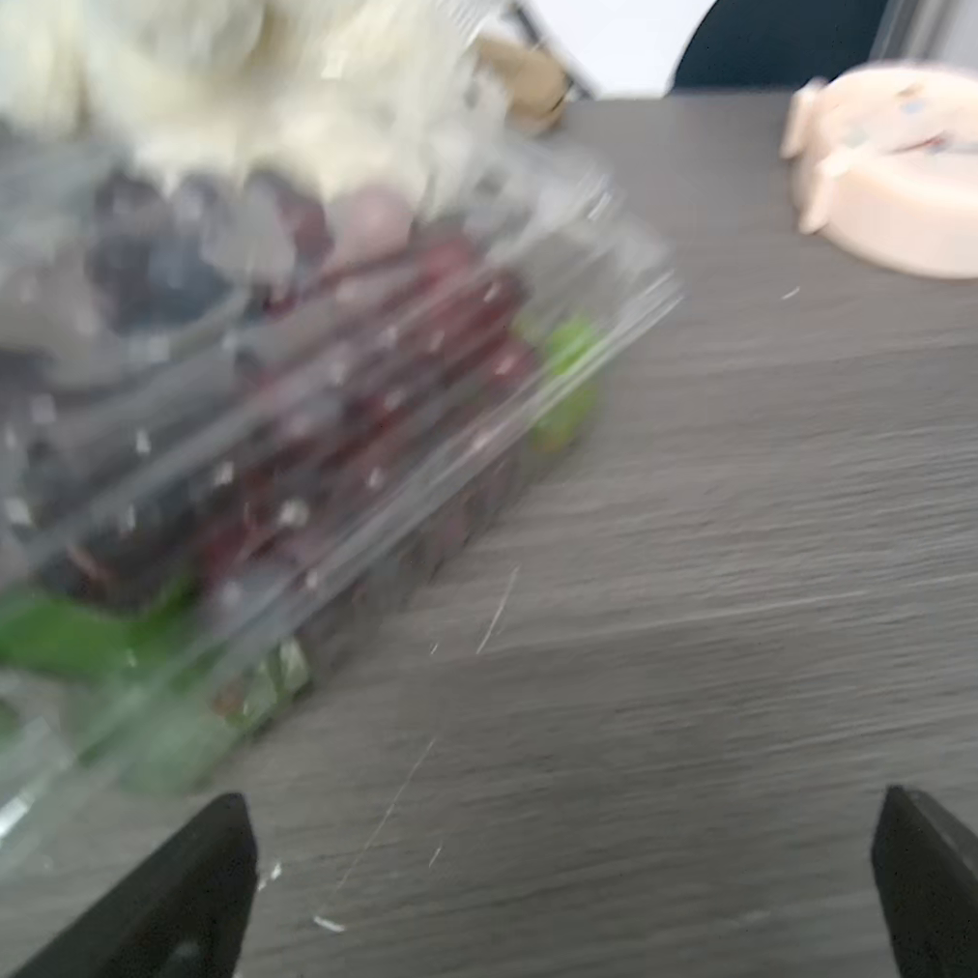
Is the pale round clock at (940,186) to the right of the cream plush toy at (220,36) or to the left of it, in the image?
Right.
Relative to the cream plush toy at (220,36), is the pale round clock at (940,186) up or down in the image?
Down.
